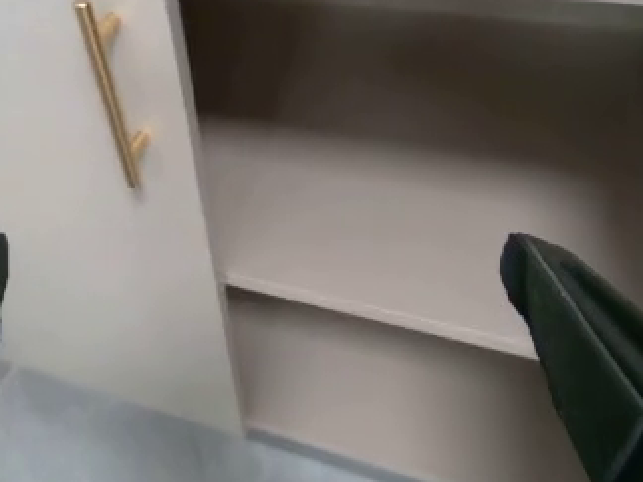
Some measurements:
From the viewpoint of this photo, the surface at column 60, row 415 is 94.5 centimeters away.
Relative to the camera, the surface at column 280, row 131 sits at a depth of 73.0 centimeters.
As the crow flies, the surface at column 239, row 165 to the surface at column 330, row 209 is 11.6 centimeters.
